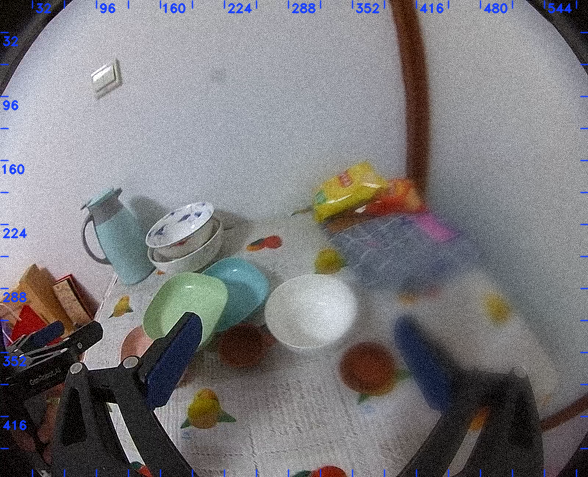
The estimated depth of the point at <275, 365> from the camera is 28.8 cm.
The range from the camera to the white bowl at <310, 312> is 33.8 cm.
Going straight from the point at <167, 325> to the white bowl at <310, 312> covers 24.0 cm.
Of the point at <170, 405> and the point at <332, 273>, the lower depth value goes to the point at <170, 405>.
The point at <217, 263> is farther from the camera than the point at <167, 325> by 10.2 cm.
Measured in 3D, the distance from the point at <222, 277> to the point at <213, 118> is 37.3 cm.
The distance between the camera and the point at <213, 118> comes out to 44.6 cm.
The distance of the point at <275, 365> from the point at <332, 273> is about 20.0 cm.
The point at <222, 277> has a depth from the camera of 42.2 cm.
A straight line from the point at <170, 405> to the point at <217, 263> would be 27.7 cm long.
